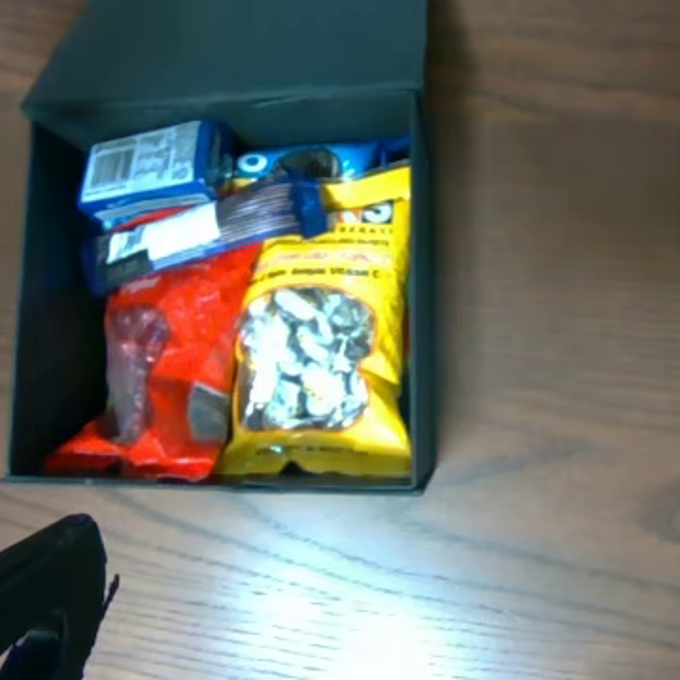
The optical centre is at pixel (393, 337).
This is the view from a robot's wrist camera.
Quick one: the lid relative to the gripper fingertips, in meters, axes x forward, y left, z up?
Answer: (0.210, 0.119, 0.177)
